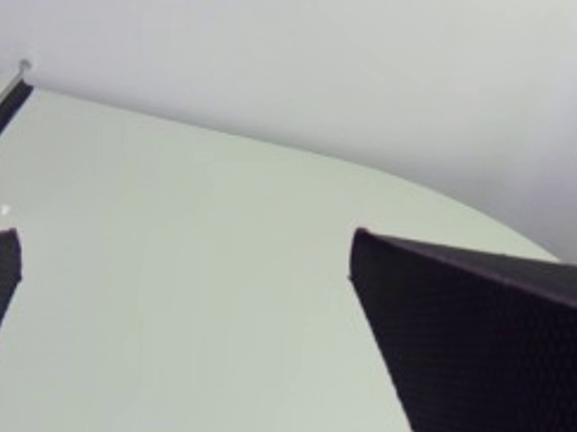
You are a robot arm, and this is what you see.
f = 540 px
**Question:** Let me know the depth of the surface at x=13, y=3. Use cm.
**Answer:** 62.2 cm.

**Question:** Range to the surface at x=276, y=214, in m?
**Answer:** 0.612 m.

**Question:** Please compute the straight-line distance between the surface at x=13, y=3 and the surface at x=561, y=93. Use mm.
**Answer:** 800 mm.

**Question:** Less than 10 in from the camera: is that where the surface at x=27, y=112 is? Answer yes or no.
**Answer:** No.

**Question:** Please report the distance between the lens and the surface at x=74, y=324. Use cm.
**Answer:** 41.3 cm.

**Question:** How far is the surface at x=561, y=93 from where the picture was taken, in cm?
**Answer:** 72.0 cm.

